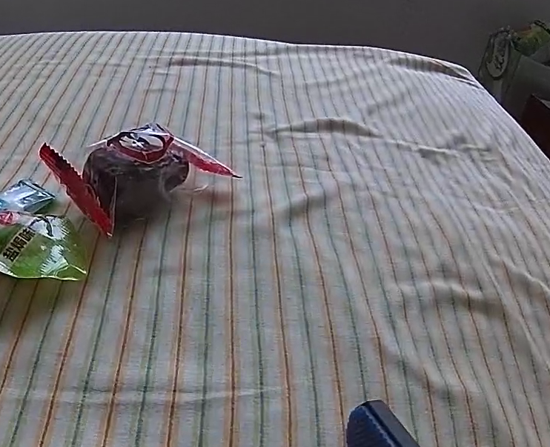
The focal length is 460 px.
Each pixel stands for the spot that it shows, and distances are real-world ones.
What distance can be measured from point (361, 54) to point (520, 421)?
34.2 centimetres

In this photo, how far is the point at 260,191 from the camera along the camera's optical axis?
0.22 metres

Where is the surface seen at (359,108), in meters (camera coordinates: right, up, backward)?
(0.063, 0.082, -0.318)

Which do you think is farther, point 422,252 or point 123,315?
point 422,252

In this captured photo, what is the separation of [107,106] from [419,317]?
8.33 inches

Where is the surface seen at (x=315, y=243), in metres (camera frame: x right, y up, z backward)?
(0.018, -0.008, -0.198)

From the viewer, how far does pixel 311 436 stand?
131 millimetres

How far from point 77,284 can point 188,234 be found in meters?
0.05

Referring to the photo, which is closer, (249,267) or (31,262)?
(31,262)

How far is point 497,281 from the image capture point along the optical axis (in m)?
0.21

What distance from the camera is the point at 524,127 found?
735mm

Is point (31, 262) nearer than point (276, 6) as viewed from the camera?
Yes

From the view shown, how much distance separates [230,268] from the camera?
176 mm

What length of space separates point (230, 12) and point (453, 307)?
697mm

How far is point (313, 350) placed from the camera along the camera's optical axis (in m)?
0.16

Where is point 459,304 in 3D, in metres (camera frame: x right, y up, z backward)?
(0.083, -0.033, -0.189)

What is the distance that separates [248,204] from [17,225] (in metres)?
0.10

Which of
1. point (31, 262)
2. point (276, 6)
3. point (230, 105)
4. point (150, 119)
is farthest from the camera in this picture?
point (276, 6)

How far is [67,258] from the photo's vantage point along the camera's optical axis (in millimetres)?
150

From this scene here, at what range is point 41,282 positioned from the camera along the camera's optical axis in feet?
0.49

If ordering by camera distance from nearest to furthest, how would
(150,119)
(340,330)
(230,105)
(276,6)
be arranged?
(340,330), (150,119), (230,105), (276,6)

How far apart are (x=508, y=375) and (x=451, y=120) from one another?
223 millimetres

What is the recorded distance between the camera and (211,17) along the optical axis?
74.1cm
